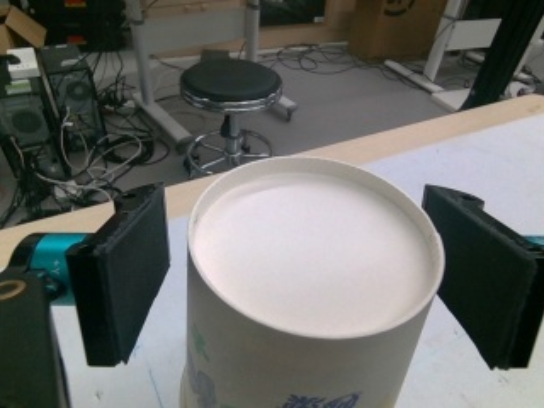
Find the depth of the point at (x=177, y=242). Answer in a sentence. The depth is 0.326 m.
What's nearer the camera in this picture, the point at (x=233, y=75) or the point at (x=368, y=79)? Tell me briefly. The point at (x=233, y=75), by the look of it.
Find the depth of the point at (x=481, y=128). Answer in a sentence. That's 0.562 m.
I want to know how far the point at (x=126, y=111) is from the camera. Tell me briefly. Maybe 1.772 m.
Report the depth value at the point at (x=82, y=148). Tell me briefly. Roughly 1.436 m from the viewpoint.
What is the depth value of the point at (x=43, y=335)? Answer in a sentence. Its depth is about 0.051 m.
